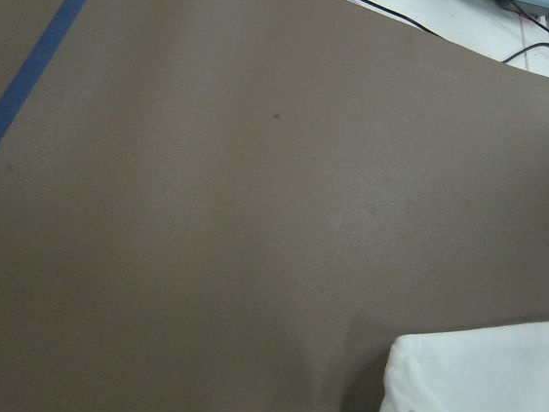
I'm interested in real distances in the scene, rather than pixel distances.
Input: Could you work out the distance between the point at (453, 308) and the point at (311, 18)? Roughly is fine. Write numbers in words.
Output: One hundred ninety-five millimetres.
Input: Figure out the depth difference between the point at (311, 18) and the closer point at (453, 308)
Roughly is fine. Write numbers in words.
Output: Sixty-four millimetres.
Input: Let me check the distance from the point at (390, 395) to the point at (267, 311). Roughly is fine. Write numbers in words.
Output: Sixty-three millimetres.
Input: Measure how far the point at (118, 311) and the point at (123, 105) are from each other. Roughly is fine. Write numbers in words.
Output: One hundred one millimetres.
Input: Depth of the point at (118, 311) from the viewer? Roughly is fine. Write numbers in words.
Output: One hundred eighty-one millimetres.
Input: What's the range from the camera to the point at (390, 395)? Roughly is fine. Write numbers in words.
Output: One hundred ninety-three millimetres.
